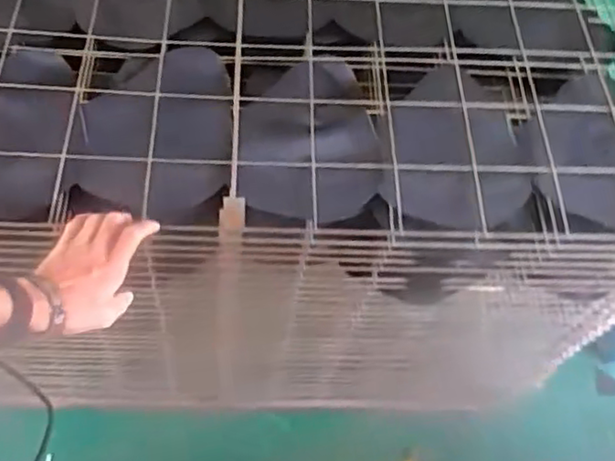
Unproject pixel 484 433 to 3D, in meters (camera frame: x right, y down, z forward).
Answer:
(0.423, 0.479, 1.613)

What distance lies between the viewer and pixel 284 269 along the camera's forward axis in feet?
2.818

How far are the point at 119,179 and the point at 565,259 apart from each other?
1.855 ft

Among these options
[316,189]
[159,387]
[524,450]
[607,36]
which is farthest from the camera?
[524,450]

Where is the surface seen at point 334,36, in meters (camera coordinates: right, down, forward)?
(0.039, -0.291, 0.952)

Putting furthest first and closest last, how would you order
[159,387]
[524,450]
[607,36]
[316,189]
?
[524,450], [159,387], [607,36], [316,189]

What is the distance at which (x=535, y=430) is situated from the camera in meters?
1.622

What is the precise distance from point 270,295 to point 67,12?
506mm

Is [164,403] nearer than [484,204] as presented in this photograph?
No

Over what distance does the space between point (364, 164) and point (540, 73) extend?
34.8cm

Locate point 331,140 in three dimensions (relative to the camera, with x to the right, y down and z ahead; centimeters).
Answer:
(3.1, -11.9, 84.2)

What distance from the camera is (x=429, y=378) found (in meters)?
1.251

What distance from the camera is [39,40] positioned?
87.3cm

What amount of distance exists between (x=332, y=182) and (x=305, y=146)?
69 mm

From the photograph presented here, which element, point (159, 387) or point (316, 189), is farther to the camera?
point (159, 387)

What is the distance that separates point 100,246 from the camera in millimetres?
685

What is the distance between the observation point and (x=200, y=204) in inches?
31.47

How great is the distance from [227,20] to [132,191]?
31.7 cm

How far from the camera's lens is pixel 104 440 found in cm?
149.1

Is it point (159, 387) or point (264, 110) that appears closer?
point (264, 110)

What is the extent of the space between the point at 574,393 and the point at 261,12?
4.123 ft

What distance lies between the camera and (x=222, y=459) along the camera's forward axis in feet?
4.828

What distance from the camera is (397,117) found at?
849 millimetres
